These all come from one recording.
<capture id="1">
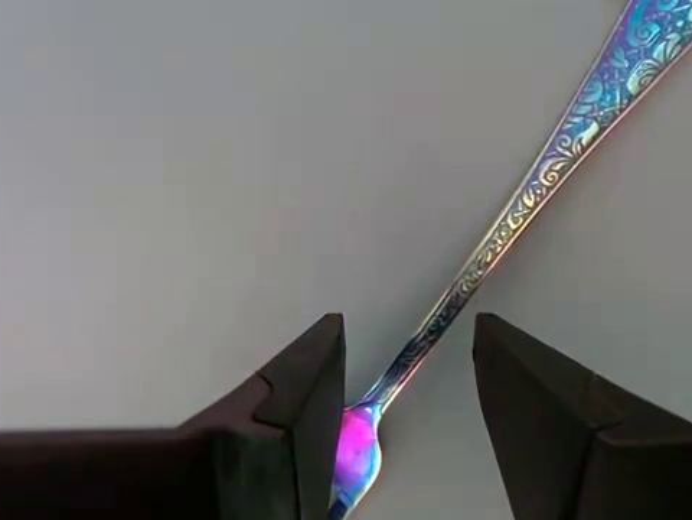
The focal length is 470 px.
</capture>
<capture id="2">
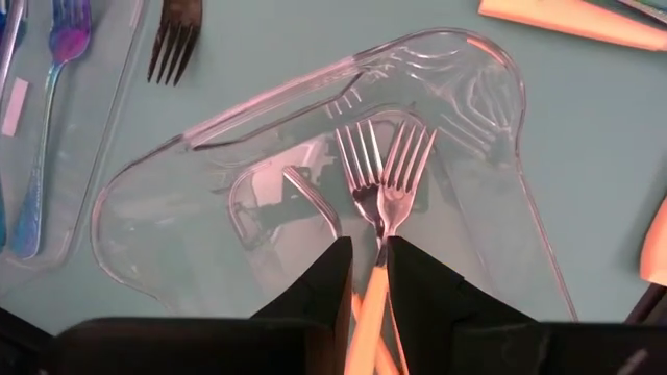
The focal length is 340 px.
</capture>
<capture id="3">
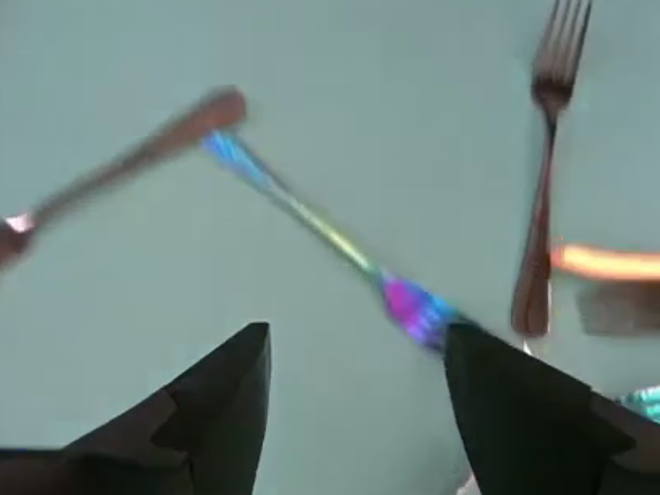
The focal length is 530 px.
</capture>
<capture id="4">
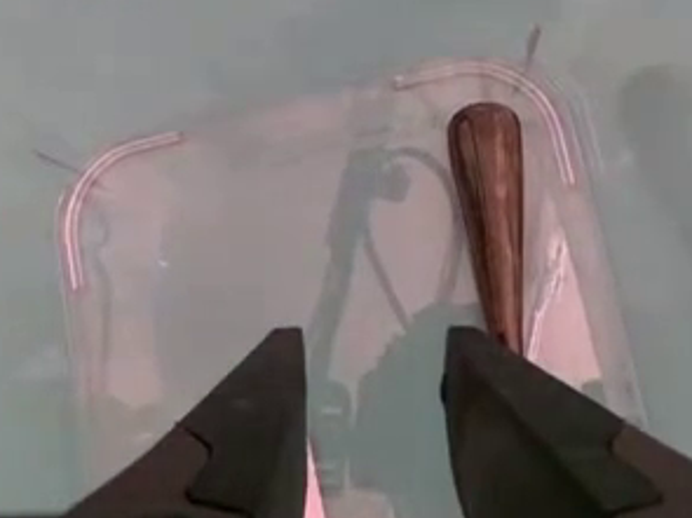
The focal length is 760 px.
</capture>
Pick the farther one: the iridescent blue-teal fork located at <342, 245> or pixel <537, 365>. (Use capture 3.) The iridescent blue-teal fork located at <342, 245>
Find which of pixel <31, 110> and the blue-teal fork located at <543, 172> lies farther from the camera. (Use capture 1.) Pixel <31, 110>
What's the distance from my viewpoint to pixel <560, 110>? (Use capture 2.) ~21.4 cm
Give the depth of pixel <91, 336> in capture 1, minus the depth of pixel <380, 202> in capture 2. -6.5 cm
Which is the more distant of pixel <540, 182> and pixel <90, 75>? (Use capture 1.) Pixel <90, 75>
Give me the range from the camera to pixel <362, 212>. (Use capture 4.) ~21.2 cm
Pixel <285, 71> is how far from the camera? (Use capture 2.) ~21.6 cm
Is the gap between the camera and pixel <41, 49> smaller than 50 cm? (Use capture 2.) Yep
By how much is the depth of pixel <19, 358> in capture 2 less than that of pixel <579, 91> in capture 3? 8.8 cm
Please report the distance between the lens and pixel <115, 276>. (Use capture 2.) ~24.0 cm
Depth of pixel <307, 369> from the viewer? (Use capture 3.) ~25.6 cm
